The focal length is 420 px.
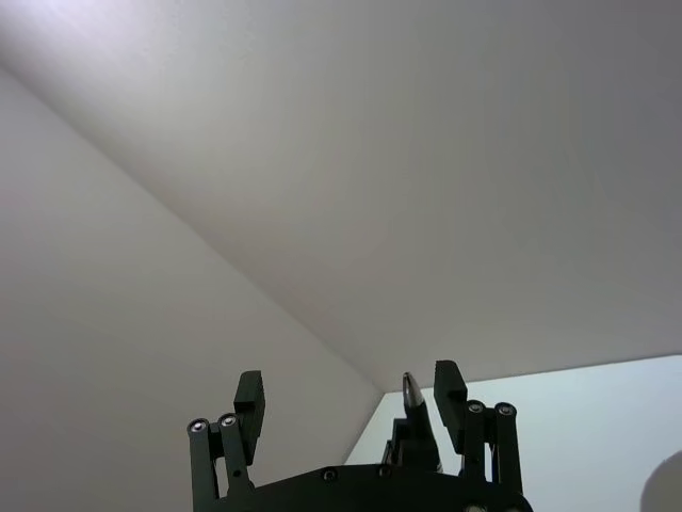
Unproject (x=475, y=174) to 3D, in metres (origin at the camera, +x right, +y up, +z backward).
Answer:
(0.136, 0.082, -0.418)

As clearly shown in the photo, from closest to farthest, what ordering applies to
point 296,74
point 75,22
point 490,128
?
point 490,128, point 296,74, point 75,22

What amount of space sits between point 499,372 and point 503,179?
379mm

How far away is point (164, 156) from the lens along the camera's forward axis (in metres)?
0.71

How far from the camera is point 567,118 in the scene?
33.5cm

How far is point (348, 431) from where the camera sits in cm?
89.8

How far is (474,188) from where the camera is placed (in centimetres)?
43.1

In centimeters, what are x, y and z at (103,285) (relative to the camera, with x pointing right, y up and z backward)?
(-44.0, -5.4, -78.0)

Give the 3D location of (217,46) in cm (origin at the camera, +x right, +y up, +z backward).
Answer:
(-13.6, 23.5, -46.7)

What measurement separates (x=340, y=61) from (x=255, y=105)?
0.15 metres

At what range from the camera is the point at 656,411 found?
17.20 inches

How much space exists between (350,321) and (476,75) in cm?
54.2

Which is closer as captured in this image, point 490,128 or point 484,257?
point 490,128

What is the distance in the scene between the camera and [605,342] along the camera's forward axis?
0.50m

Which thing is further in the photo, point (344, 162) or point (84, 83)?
point (84, 83)

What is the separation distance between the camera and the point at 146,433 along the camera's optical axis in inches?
29.09

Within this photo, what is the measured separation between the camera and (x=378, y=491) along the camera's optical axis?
3.91 inches

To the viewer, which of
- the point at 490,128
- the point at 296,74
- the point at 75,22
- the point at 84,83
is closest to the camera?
the point at 490,128

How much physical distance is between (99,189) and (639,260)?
88.6 centimetres

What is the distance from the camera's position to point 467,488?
0.326 ft

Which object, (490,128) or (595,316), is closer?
(490,128)

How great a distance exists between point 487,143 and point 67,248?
2.473ft

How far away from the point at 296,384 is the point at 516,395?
1.456ft
